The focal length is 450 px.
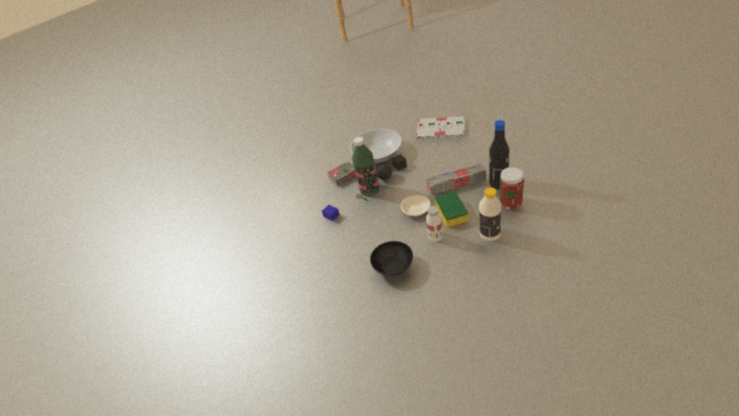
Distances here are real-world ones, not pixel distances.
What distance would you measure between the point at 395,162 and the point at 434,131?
0.800 ft

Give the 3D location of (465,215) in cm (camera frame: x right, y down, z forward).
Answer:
(28.7, 2.3, 135.4)

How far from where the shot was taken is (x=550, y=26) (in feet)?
7.42

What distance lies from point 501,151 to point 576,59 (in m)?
0.93

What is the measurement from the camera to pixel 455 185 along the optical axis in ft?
4.87

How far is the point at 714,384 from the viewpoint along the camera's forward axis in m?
0.92

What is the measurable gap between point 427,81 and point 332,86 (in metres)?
0.46

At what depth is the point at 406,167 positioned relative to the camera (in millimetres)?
1621

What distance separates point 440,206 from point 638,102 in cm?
90.3

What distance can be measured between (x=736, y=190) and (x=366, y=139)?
1168 mm

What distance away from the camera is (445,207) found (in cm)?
138.3

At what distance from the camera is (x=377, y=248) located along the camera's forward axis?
130.5 centimetres

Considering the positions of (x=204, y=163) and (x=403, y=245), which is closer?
(x=403, y=245)

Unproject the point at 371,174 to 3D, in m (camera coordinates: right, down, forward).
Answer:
(0.007, -0.110, 1.487)

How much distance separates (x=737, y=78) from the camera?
65.48 inches

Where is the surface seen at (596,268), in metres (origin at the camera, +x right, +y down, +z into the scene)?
(0.587, 0.156, 1.168)

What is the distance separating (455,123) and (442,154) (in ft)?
0.61

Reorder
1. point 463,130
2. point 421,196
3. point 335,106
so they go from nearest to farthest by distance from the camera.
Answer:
point 421,196
point 463,130
point 335,106

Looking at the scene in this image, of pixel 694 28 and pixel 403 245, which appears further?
pixel 694 28

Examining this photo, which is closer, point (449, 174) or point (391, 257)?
point (391, 257)

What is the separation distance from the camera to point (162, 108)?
7.716ft

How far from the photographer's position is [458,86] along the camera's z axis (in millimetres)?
1983

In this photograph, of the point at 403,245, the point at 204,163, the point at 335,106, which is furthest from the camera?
the point at 335,106
